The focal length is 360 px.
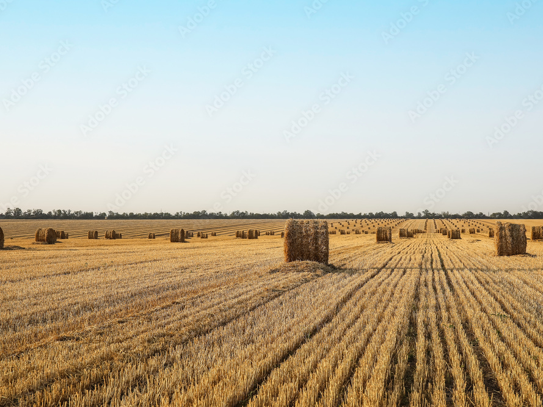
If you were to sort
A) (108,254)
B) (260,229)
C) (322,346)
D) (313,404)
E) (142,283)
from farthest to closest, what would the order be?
(260,229), (108,254), (142,283), (322,346), (313,404)

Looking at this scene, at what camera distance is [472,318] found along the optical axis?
6.75 meters

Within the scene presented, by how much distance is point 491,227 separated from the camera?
68941 mm

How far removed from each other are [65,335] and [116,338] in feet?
2.80

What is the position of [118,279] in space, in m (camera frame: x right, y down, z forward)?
(-4.68, 2.35, 11.04)

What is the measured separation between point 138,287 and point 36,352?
4786 mm

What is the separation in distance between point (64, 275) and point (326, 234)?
990cm

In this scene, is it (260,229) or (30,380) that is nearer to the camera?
(30,380)

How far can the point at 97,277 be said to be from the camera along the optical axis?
11.4 m

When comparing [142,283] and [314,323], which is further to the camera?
[142,283]

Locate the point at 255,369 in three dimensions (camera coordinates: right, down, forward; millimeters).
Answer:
(-194, 2046, 4400)

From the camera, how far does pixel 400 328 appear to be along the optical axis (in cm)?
612

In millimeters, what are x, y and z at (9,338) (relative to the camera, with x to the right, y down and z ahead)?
(-4006, 2079, 5524)

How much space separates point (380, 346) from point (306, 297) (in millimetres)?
3648

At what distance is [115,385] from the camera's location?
405 cm

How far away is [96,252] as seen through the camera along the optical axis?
65.9 feet

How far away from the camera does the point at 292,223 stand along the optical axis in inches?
616

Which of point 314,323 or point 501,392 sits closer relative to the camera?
point 501,392

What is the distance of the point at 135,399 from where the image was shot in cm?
371

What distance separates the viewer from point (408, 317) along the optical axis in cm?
691

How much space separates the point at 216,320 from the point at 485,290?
7.43m

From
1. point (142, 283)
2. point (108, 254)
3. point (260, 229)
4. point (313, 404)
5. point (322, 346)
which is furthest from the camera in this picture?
point (260, 229)

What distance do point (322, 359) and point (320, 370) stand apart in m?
0.40
